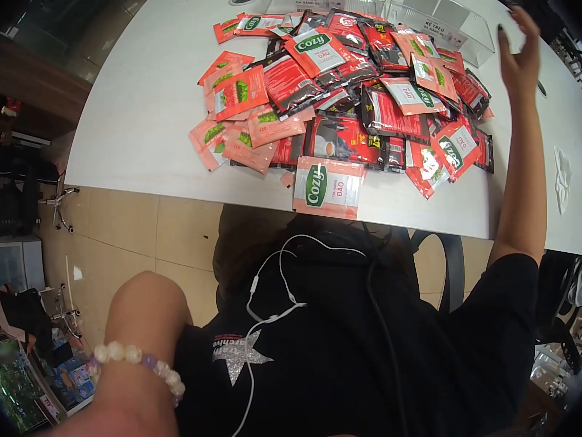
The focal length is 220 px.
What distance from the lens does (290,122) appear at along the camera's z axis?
0.783 ft

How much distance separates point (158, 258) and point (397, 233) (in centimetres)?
113.5

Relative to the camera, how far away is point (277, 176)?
26.8 centimetres

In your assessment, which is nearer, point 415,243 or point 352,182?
point 352,182

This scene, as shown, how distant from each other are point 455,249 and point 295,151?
0.414 m

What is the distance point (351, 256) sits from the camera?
1.130ft

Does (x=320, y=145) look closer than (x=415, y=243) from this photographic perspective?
Yes

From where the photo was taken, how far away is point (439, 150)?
233mm

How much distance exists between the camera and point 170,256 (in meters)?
1.042

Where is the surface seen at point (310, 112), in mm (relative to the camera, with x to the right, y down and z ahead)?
(24, -127, 245)

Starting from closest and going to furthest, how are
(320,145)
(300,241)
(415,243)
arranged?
(320,145) → (300,241) → (415,243)

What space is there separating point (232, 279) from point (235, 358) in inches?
11.88

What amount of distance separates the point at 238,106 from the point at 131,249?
123.4 centimetres

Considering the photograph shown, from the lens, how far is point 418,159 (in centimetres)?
23.6

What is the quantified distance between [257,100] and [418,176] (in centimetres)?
22.0

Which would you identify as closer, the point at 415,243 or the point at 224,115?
the point at 224,115

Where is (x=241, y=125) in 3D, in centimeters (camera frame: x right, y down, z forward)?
(-6.1, -11.5, 25.6)

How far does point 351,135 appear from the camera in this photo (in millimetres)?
241

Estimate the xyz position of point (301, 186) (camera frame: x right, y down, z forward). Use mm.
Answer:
(12, -37, 256)

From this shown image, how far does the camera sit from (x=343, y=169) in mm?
245

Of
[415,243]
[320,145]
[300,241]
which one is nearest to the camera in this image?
[320,145]

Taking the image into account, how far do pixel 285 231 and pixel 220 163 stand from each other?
26.8cm

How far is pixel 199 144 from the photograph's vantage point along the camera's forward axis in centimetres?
27.5
